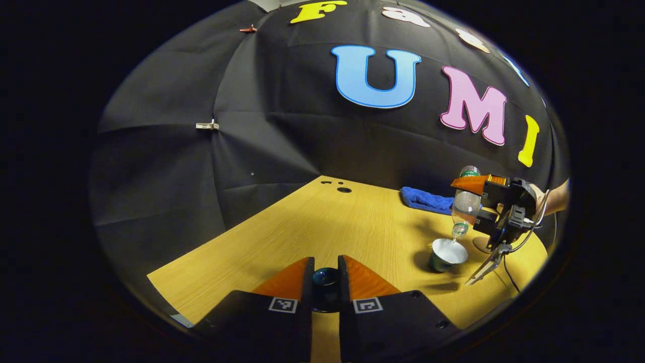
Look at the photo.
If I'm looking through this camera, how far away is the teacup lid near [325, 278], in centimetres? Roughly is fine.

approximately 11 cm

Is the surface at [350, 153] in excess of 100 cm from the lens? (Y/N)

N

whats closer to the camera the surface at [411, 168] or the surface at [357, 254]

the surface at [357, 254]

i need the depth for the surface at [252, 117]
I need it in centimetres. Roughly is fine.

approximately 59 cm

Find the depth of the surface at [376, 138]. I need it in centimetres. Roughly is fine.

approximately 56 cm

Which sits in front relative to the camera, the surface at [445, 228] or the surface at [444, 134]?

the surface at [445, 228]

